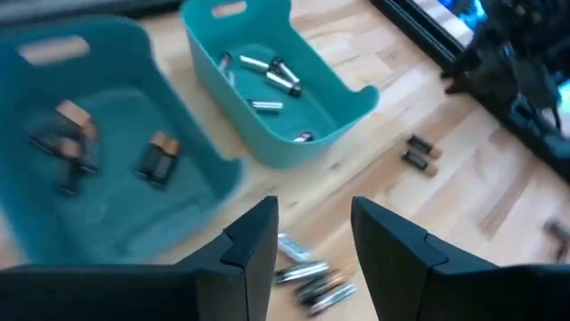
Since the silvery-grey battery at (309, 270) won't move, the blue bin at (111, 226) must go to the right in the image to meet it.
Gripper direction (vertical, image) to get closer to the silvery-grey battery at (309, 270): down.
